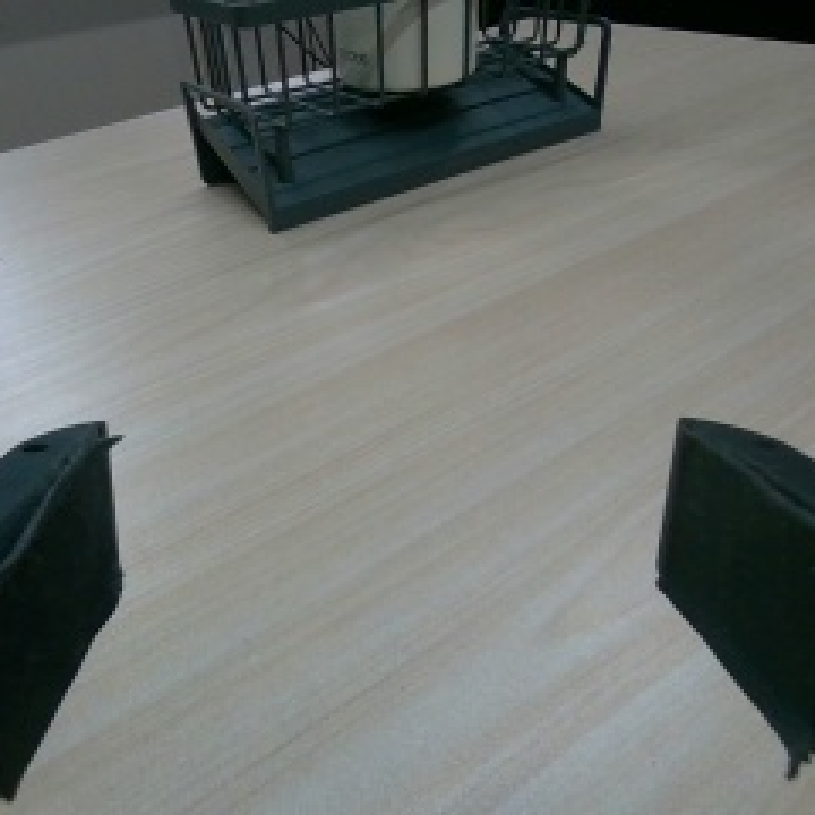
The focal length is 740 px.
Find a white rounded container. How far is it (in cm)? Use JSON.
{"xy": [399, 59], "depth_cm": 41.9}
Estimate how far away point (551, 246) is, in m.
0.347
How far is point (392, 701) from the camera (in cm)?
16.8
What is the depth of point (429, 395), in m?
0.261
